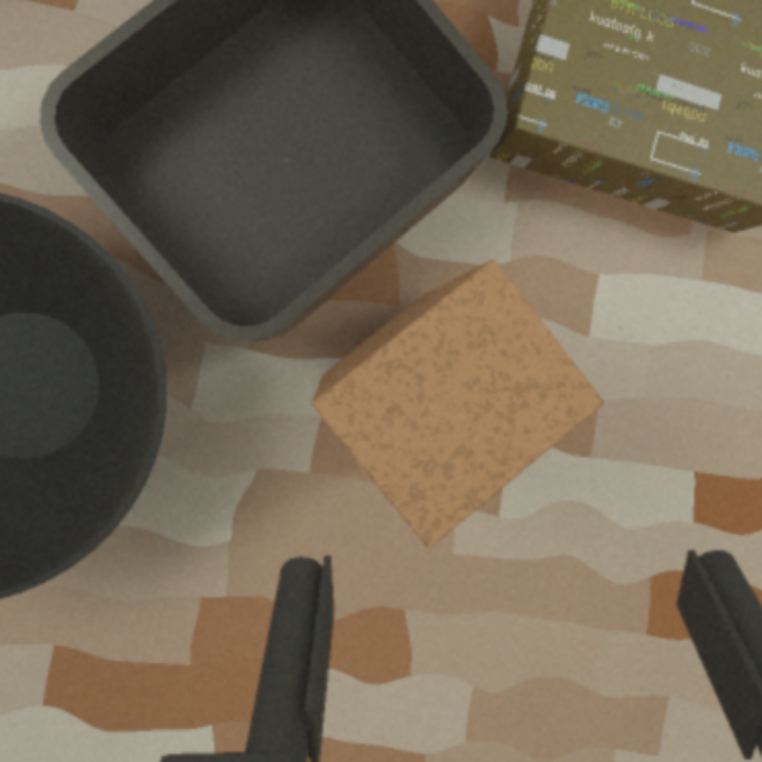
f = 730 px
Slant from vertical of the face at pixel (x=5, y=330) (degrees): 90
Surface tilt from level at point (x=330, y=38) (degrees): 0
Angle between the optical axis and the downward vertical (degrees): 5
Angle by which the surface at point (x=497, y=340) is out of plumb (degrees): 90
